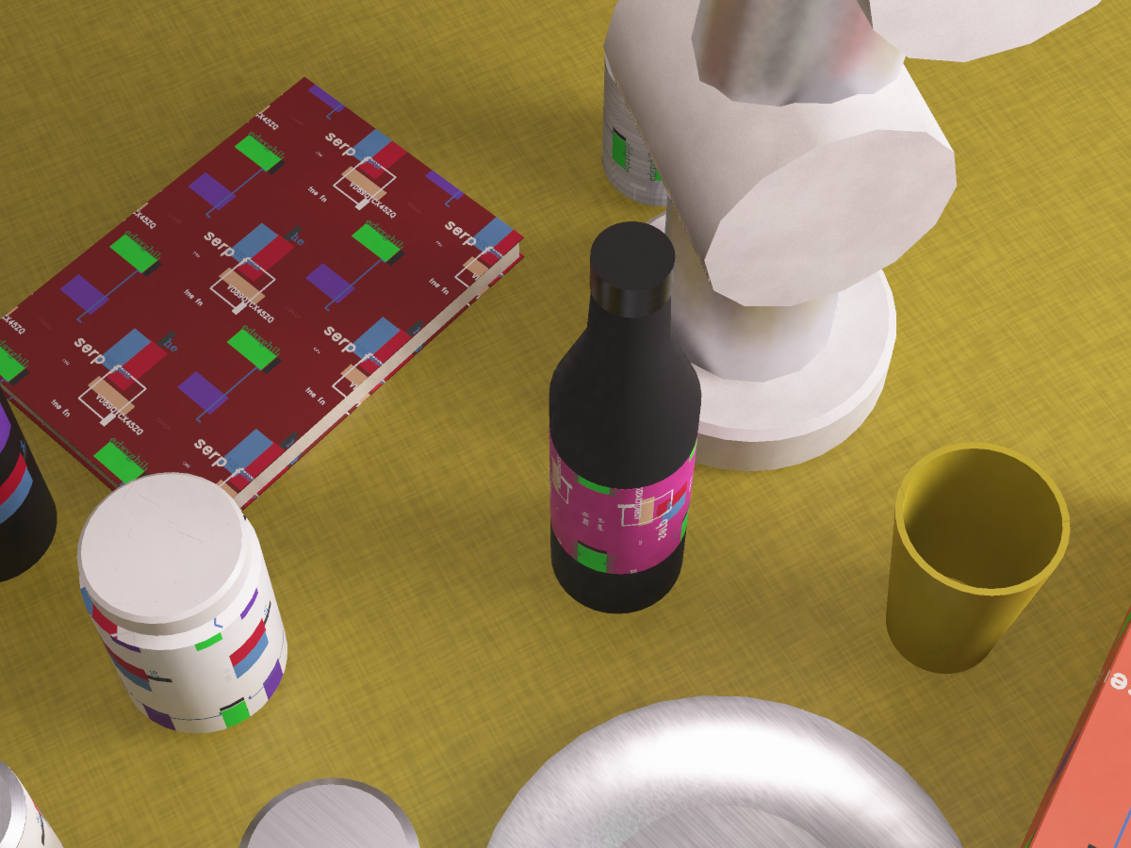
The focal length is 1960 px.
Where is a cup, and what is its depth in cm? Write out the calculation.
Pixel: (970, 542)
Edges: (896, 502), (1025, 604)
Apparent size = sqrt((1025 - 896)**2 + (604 - 502)**2) = 164 px
Real size ~ 6.5 cm
Distance = focal length * real size / apparent size = 1960 * 6.5 / 164 = 77.7 cm
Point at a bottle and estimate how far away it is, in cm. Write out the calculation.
Pixel: (623, 432)
Edges: (549, 417), (698, 417)
Apparent size = 698 - 549 = 149 px
Real size ~ 5.8 cm
Distance = focal length * real size / apparent size = 1960 * 5.8 / 149 = 76.3 cm
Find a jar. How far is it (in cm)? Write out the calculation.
Pixel: (183, 601)
Edges: (103, 641), (265, 564)
Apparent size = sqrt((265 - 103)**2 + (641 - 564)**2) = 179 px
Real size ~ 7.0 cm
Distance = focal length * real size / apparent size = 1960 * 7.0 / 179 = 76.6 cm
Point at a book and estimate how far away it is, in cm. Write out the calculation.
Pixel: (251, 301)
Edges: (74, 457), (410, 154)
Apparent size = sqrt((410 - 74)**2 + (457 - 154)**2) = 452 px
Real size ~ 22.5 cm
Distance = focal length * real size / apparent size = 1960 * 22.5 / 452 = 97.6 cm
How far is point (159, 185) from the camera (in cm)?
99.5
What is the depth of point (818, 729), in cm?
82.9
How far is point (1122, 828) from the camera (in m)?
0.755
